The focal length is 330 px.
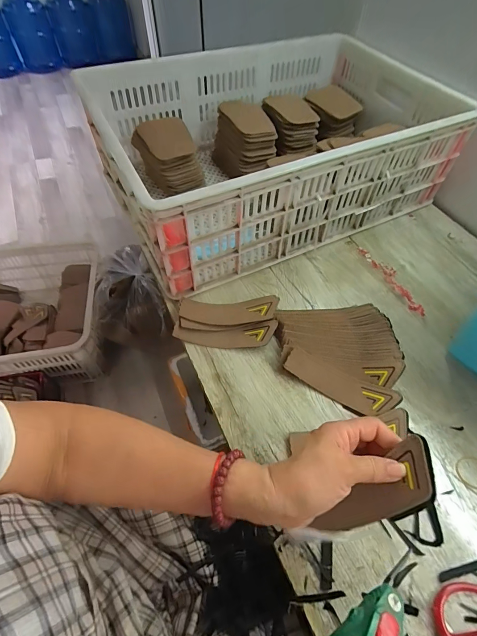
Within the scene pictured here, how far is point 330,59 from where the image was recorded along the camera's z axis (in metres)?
0.81

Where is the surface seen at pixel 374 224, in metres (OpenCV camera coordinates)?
(0.277, -0.189, 0.671)

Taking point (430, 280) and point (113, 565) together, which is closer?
point (113, 565)

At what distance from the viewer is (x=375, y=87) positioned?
77.9cm

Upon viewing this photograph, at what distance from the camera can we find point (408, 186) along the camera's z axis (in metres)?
0.64

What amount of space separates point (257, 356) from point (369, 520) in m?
0.25

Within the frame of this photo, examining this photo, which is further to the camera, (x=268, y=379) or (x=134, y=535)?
(x=268, y=379)

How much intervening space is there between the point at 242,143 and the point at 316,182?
25.6 centimetres

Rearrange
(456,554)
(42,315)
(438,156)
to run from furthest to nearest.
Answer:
(42,315), (438,156), (456,554)

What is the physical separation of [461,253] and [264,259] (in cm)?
37.8

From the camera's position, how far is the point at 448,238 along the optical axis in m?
0.65

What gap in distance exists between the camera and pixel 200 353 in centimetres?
48.9

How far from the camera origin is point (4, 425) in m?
0.23

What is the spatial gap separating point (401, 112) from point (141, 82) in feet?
1.75

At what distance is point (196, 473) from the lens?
0.28m

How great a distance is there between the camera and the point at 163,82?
676 millimetres

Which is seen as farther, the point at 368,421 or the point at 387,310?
the point at 387,310

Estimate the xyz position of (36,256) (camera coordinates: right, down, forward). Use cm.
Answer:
(-71.1, -21.8, 120.1)

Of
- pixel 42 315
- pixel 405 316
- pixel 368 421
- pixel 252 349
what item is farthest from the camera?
pixel 42 315

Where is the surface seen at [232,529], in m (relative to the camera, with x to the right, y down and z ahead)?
(-0.006, 0.241, 0.383)

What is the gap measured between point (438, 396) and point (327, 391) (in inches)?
6.23

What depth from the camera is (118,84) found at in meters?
0.65

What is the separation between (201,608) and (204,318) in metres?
0.35
